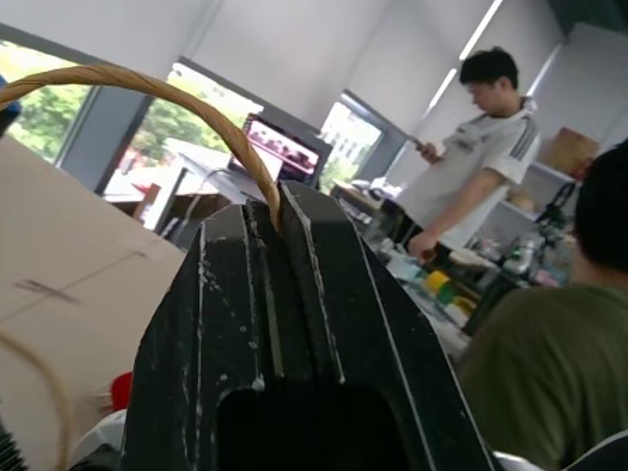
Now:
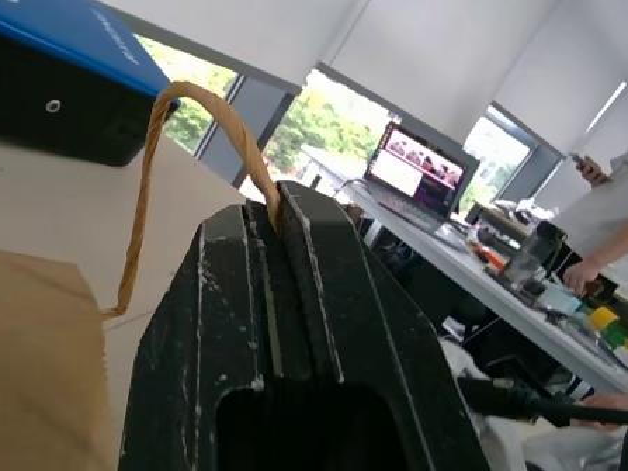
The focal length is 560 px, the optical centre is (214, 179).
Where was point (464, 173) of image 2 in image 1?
[319, 159]
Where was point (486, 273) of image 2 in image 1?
hidden
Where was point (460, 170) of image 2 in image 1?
[315, 156]
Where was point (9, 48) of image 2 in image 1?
out of view
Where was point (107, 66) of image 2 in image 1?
out of view
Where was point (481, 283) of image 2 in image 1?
hidden
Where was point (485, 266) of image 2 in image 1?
hidden
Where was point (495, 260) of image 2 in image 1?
hidden
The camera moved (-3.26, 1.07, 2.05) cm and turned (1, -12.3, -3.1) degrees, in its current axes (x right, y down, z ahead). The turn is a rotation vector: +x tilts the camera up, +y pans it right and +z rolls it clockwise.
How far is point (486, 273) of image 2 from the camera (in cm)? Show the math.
Same point in image 1: hidden, so can't triangulate
Depth by eye ≈ 137.4 cm
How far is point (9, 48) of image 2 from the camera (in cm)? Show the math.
Same point in image 1: out of view, so can't triangulate
Depth by eye ≈ 40.5 cm
